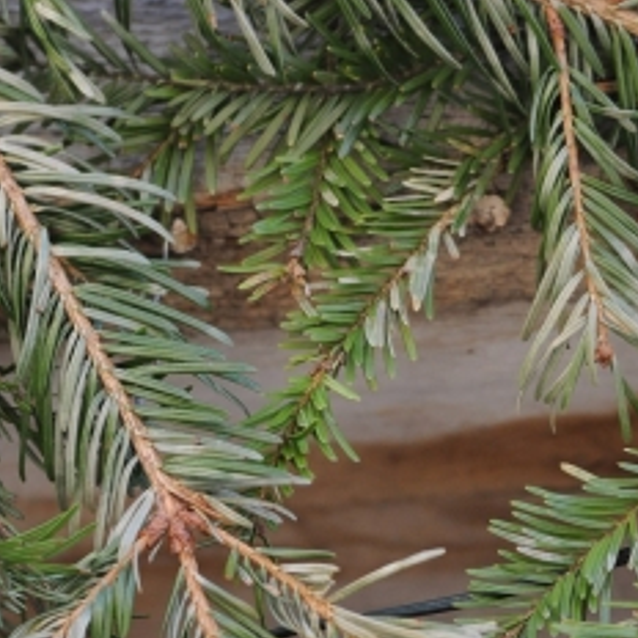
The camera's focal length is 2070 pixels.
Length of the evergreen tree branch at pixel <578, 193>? roughly 72mm
